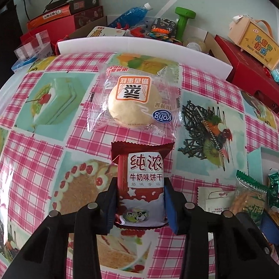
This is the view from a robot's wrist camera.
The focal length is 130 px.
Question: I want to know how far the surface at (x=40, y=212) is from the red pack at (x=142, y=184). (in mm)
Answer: approx. 126 mm

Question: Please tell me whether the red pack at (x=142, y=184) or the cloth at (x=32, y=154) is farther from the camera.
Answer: the cloth

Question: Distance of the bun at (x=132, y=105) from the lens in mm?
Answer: approx. 117 mm

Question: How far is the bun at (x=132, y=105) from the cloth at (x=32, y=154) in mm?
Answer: approx. 142 mm

